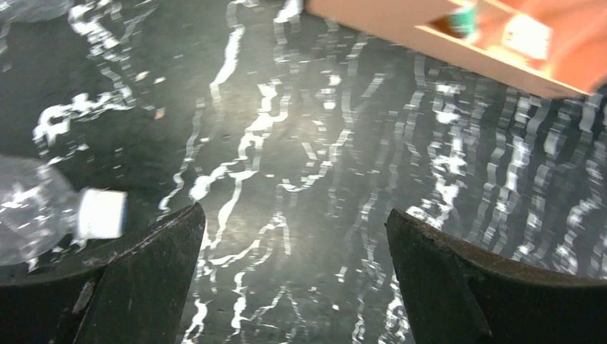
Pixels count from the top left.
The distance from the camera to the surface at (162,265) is 4.1 inches.
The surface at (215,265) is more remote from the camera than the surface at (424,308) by 6.2 inches.
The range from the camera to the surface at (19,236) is 8.2 inches.
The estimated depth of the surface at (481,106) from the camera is 13.4 inches.
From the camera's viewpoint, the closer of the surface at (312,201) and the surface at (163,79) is the surface at (163,79).
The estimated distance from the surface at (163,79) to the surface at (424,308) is 8.7 inches.
